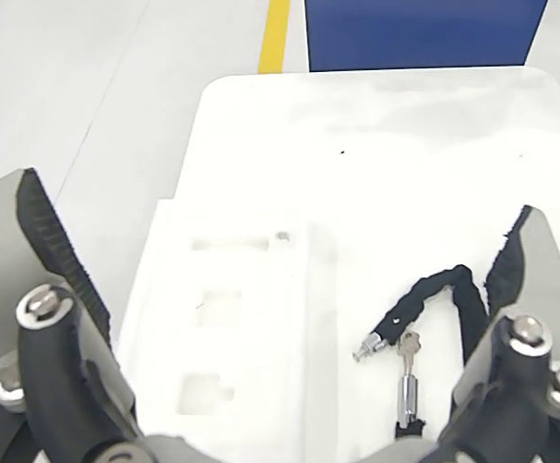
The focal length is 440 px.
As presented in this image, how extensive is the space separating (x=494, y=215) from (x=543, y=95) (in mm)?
261

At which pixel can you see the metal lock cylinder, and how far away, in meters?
(410,396), 0.455 meters

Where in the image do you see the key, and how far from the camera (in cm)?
(407,349), 48.4 cm

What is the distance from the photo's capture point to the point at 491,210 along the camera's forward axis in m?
0.57

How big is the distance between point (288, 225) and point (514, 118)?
396 millimetres

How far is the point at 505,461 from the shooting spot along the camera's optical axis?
0.07 meters

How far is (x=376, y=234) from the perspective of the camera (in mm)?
568

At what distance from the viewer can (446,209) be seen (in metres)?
0.58

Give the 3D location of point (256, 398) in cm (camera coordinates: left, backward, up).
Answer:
(2.2, -44.6, -16.2)

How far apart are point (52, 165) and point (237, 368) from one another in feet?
4.53

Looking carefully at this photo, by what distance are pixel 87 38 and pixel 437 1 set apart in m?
1.79

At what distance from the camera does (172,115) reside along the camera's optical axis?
1.62m

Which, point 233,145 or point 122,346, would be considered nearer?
point 122,346

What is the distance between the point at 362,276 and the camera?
0.54 m

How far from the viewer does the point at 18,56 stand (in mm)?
1944

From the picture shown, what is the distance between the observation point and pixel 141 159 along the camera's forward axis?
1526mm

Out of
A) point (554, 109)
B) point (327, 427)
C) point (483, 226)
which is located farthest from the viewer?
point (554, 109)

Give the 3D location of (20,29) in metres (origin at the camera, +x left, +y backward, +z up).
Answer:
(1.283, -2.072, 0.991)

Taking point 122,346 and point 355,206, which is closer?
point 122,346
